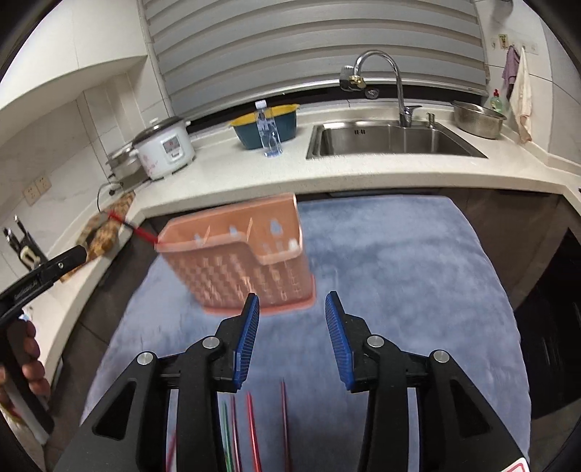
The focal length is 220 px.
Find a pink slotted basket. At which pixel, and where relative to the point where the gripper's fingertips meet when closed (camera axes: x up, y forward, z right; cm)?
(247, 261), offset (1.6, 11.9, -5.1)

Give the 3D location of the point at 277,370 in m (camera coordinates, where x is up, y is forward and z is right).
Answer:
(-0.154, 0.244, -0.017)

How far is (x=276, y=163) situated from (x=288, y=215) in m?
0.398

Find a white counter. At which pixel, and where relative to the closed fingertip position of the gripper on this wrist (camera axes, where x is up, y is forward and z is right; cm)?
(363, 174), offset (19.3, 34.5, 16.1)

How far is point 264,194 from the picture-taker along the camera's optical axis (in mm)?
544

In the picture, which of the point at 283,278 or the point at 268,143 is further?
the point at 268,143

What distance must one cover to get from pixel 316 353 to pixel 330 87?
1074 mm

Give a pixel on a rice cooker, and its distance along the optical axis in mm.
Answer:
[165, 149], 732 mm

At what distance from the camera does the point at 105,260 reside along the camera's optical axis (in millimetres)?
488

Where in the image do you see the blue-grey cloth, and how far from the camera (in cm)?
(399,272), 30.5 cm

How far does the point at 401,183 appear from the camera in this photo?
46.7 cm

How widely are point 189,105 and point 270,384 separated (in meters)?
1.261

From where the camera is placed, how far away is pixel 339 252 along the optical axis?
369 mm

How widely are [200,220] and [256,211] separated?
0.268ft

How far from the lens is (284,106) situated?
31.82 inches

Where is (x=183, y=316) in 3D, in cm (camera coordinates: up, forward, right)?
(-12.4, 33.7, -18.4)

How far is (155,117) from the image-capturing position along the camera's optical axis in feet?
3.112

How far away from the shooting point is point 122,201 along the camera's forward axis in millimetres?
708

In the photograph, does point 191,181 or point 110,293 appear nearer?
point 110,293

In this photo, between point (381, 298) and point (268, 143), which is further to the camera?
point (268, 143)

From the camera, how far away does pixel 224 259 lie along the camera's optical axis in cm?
24.5

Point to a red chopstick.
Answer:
[134,229]
